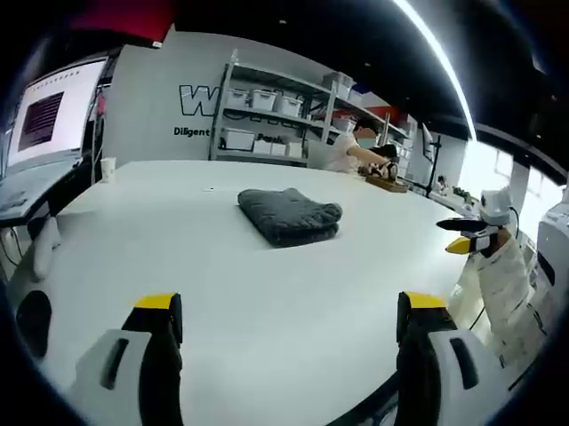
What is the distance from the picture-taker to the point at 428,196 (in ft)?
5.679

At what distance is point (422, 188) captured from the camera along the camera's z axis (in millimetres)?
1764

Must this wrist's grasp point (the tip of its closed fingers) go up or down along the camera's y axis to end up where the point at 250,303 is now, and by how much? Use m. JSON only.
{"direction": "down", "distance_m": 0.055}

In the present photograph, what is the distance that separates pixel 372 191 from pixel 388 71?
3.062 meters

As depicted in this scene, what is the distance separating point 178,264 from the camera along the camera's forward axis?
225 mm

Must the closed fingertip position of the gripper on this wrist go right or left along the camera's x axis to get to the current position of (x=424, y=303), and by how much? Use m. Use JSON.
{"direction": "right", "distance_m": 0.074}

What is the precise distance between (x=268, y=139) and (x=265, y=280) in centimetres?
293.0

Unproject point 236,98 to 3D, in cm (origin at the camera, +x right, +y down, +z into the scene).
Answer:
(-63.3, -142.5, 195.6)

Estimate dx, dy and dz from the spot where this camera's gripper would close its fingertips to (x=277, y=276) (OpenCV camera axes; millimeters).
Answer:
(-12, 39, 129)

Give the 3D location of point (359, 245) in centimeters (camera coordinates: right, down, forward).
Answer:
(15.5, 7.0, 38.3)

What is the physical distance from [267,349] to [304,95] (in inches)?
134.89

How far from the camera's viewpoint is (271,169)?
1.035m

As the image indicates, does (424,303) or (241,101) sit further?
(241,101)

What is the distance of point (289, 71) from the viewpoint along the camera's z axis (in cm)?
247.9

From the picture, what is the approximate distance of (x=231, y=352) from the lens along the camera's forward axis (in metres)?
0.134

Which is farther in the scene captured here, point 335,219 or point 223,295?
point 335,219

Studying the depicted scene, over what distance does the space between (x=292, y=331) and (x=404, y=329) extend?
0.442 feet

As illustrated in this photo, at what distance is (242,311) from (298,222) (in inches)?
7.60

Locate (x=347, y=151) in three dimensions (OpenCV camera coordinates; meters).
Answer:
(0.510, -0.534, 1.511)

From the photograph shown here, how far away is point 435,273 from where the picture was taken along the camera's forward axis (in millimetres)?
303

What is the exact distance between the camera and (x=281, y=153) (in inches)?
105.74

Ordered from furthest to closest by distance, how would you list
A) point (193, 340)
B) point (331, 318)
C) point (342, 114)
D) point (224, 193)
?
point (342, 114) > point (224, 193) > point (331, 318) > point (193, 340)

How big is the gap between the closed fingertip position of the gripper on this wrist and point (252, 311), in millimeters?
95

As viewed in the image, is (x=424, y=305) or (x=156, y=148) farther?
(x=156, y=148)

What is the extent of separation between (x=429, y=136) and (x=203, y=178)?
233.3 centimetres

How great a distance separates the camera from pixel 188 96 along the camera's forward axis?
1.981 metres

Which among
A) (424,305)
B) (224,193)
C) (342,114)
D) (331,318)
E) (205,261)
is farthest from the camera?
(342,114)
